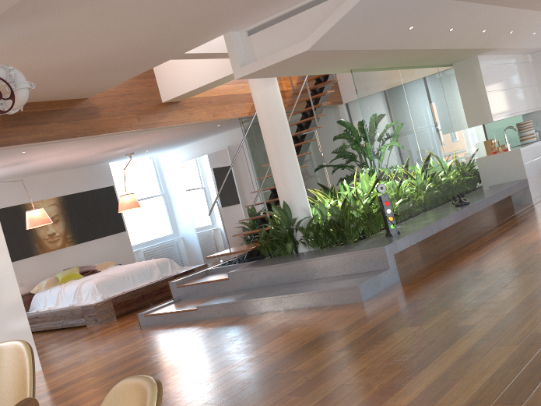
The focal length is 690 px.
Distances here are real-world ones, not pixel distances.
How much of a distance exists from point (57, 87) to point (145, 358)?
2.91 m

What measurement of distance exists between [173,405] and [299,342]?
1.19 meters

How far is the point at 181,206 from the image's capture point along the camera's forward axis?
44.7 ft

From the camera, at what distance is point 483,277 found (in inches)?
228

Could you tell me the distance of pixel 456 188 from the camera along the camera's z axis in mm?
9653

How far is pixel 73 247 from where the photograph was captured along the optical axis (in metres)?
11.7

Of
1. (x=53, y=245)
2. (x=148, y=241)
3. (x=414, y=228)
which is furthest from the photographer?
(x=148, y=241)

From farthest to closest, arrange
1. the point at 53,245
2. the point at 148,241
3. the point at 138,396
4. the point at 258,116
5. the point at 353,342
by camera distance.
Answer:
the point at 148,241, the point at 53,245, the point at 258,116, the point at 353,342, the point at 138,396

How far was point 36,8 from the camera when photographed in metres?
4.55

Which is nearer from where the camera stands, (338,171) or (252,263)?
(252,263)

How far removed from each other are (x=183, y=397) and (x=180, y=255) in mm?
9101

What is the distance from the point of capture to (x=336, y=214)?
7846 mm

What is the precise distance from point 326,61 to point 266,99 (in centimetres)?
111

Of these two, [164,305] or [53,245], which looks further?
[53,245]

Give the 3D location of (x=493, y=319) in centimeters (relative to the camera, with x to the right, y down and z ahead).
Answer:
(144, 75, 443)

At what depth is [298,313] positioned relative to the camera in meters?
6.33

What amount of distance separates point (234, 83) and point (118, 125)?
2.35 metres

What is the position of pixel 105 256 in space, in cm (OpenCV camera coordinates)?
(-290, 94, 1212)

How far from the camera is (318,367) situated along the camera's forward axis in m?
4.40

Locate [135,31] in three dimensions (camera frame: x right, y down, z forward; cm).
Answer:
(-111, -141, 572)

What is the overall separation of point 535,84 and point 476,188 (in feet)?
9.61

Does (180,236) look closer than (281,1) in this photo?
No

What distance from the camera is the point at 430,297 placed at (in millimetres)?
5574
